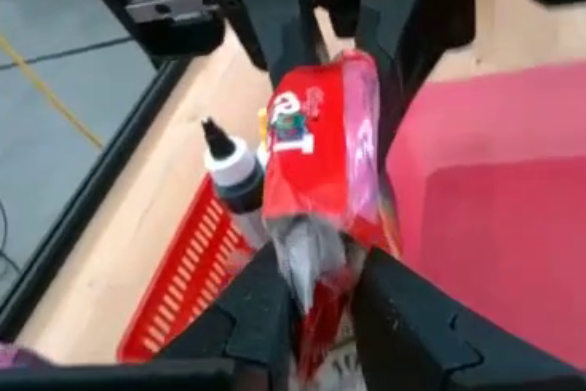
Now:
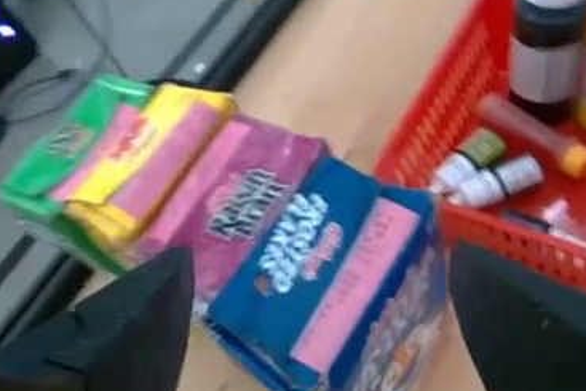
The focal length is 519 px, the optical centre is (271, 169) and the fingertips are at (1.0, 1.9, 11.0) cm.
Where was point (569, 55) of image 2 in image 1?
[262, 214]
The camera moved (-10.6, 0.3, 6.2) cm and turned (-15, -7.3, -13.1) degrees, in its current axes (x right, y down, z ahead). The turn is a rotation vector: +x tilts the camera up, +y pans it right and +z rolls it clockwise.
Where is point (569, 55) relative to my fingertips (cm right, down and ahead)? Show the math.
In image 1: (262, 214)
Lens distortion: small
With the camera's turn undone = (262, 214) rotated by (15, 7.3, 13.1) degrees = (334, 82)
Shift in x = 334 - 569 = -235 px
Pixels from centre = 334 - 271 = 63 px
Depth = (focal length * move right - pixels from centre * move ahead) / shift = (519 * (-10.6) - 63 * 6.2) / (-235) = (-5501.4 - 390.6) / (-235) = -5892 / (-235) = 25.1 cm
Right of the camera ~ 14.6 cm
Down from the camera ~ -5.6 cm
From the fingertips = (right, down, depth) - fingertips = (14.6, -5.6, 25.1) - (1.0, 1.9, 11.0) = (13.6, -7.5, 14.1) cm
Between the fingers? no
